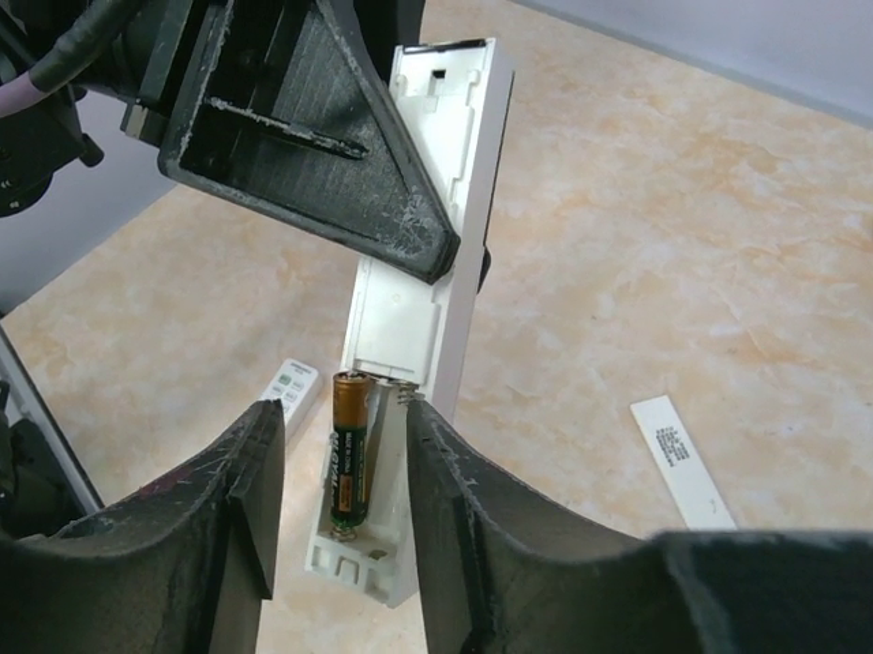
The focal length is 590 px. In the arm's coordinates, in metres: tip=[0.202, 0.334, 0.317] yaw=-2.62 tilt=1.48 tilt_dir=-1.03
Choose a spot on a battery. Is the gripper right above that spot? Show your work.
Battery: at (351, 382)
Where the gripper would land: (350, 428)
Gap right in the image ≈ 0.002 m
Gap up in the image ≈ 0.011 m
Image right, in the arm's axes = (cos(yaw), sin(yaw)) = (cos(-2.62), sin(-2.62)) = (-0.867, -0.498)
Image up, in the arm's axes = (-sin(yaw), cos(yaw)) = (0.498, -0.867)
Move = gap right × image right + gap up × image up = 0.002 × (-0.867, -0.498) + 0.011 × (0.498, -0.867) = (0.004, -0.011) m
Goal = tip + move = (0.202, 0.334) + (0.004, -0.011) = (0.206, 0.323) m
Distance to move = √(0.004² + (-0.011)²) = 0.012 m
Lined up (within 0.02 m)? 0.012 < 0.02, so yes
